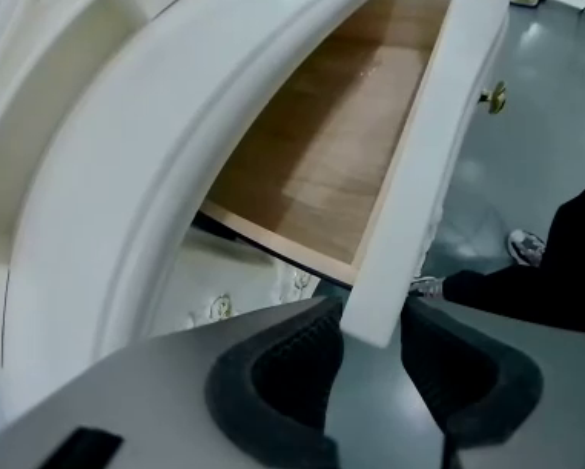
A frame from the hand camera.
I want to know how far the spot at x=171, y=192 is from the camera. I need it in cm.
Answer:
Around 11 cm.
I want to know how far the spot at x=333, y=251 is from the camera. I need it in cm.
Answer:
Around 20 cm.
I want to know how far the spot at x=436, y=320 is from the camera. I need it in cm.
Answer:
Around 7 cm.
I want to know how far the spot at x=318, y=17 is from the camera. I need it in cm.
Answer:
Around 10 cm.
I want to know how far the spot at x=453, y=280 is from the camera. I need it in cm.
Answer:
Around 59 cm.
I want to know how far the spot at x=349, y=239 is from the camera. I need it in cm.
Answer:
Around 19 cm.
